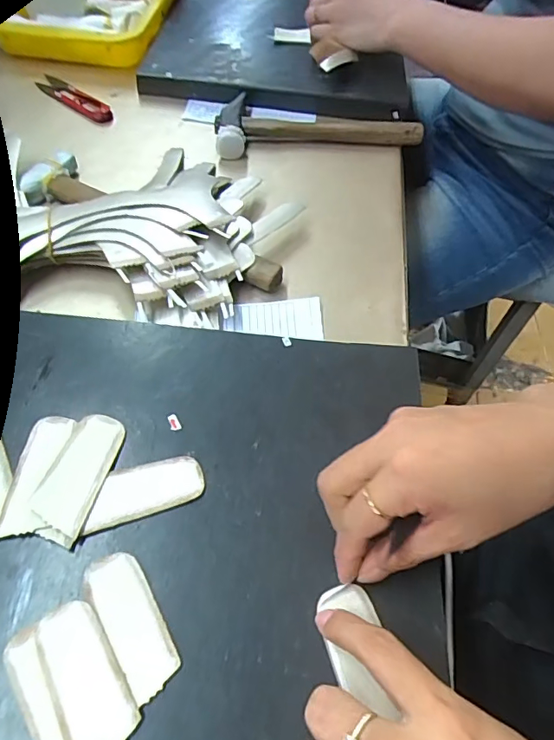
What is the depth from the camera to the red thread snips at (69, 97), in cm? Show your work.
Edge pixels: (35, 81), (110, 123)
Real size parallel to the image plane ~ 9.4 cm
Size in the image = sqrt((110 - 35)**2 + (123 - 81)**2) = 86 px
Focal length ~ 500 px
Distance from the camera = focal length * real size / size in the image = 500 * 9.4 / 86 = 54.7 cm
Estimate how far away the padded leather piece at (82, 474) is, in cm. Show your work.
Edge pixels: (103, 415), (45, 538)
Real size parallel to the image plane ~ 7.9 cm
Size in the image = sqrt((103 - 45)**2 + (538 - 415)**2) = 136 px
Distance from the camera = focal length * real size / size in the image = 500 * 7.9 / 136 = 29.0 cm
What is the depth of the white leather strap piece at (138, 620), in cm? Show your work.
Edge pixels: (102, 560), (161, 690)
Real size parallel to the image plane ~ 7.3 cm
Size in the image = sqrt((161 - 102)**2 + (690 - 560)**2) = 143 px
Distance from the camera = focal length * real size / size in the image = 500 * 7.3 / 143 = 25.5 cm
